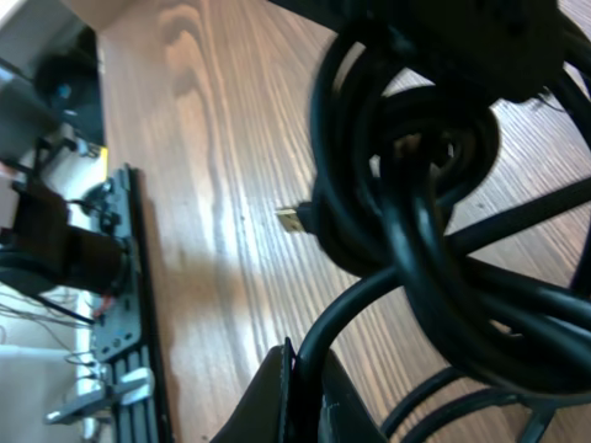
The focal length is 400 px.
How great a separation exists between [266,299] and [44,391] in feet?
5.919

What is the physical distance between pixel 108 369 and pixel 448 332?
0.405 metres

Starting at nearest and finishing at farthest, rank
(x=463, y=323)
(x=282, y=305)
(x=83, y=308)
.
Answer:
(x=463, y=323), (x=282, y=305), (x=83, y=308)

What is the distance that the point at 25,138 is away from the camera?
232.8cm

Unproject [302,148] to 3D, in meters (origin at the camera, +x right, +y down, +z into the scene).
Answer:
(0.007, -0.073, 0.400)

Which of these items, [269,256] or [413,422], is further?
[269,256]

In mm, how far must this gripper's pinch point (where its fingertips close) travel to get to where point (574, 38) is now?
104

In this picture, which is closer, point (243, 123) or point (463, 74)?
point (463, 74)

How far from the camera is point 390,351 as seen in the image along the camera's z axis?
0.290m

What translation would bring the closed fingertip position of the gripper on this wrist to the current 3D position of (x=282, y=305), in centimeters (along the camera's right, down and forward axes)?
(-1.3, 3.9, 25.5)

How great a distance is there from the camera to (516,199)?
0.917 ft

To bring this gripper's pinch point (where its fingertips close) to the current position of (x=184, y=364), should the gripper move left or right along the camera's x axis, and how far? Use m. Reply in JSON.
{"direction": "left", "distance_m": 0.109}

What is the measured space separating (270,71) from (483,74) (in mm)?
407

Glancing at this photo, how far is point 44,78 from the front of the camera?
201.8cm

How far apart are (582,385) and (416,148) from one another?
0.200ft

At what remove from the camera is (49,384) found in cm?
168.8

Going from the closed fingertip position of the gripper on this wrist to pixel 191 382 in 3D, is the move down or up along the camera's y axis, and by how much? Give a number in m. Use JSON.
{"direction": "down", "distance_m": 0.116}

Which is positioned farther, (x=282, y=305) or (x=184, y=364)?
(x=184, y=364)

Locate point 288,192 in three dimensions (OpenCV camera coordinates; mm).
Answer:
(-6, -28, 389)

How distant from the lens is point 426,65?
93 millimetres

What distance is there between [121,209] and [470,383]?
410 mm

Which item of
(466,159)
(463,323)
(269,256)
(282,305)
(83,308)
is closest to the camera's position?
(463,323)

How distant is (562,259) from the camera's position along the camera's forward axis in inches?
9.95

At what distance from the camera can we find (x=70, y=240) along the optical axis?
1.269 feet

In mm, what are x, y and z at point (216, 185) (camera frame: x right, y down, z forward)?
(-88, -40, 447)

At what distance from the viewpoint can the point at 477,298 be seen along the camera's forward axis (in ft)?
0.269

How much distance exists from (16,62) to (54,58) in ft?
0.610
